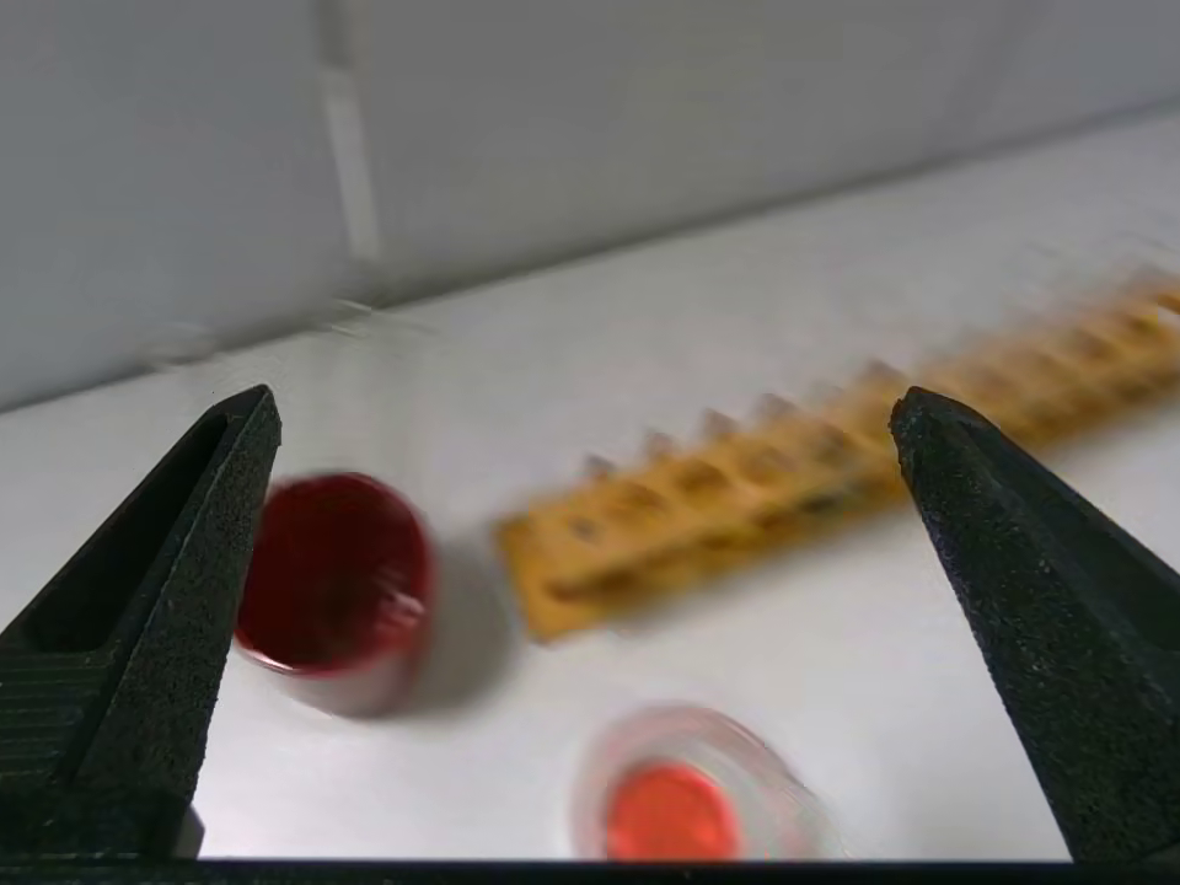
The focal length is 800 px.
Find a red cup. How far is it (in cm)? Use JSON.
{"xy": [334, 606], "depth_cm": 36.1}
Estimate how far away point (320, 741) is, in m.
0.35
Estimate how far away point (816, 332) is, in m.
0.49
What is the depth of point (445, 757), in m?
0.35
